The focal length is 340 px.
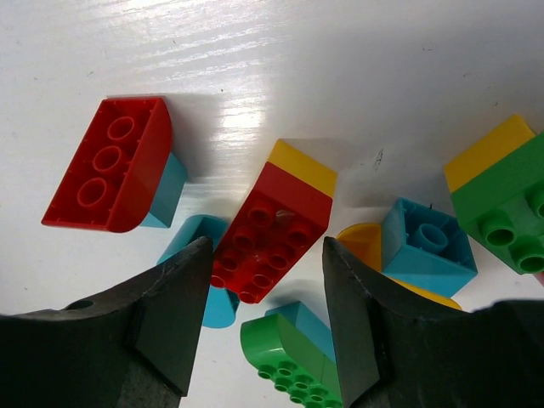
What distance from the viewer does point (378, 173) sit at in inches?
5.76

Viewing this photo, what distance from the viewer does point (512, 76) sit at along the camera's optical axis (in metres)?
0.112

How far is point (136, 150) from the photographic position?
0.142m

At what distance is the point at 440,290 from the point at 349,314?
0.070 metres

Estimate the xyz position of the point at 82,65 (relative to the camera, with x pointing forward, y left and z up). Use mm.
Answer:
(146, 86, 60)

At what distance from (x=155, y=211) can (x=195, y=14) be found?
3.17 inches

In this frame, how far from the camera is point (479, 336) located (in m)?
0.037

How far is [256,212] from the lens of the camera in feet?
0.416

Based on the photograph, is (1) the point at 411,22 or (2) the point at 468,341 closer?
(2) the point at 468,341

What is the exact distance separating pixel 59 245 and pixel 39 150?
8.6cm

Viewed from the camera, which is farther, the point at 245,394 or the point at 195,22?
the point at 245,394

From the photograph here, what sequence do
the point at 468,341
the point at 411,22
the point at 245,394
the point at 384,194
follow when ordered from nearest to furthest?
the point at 468,341 < the point at 411,22 < the point at 384,194 < the point at 245,394

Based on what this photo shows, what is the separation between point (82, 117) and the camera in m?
0.164

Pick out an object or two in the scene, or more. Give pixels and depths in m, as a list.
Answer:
- red-and-yellow brick (276, 223): 0.128 m

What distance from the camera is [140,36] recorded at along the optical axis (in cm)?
13.2

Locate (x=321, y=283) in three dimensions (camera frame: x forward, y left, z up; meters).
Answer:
(0.201, -0.026, -0.049)

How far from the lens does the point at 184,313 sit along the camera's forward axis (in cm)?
10.5

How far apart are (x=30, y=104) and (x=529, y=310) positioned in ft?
0.688
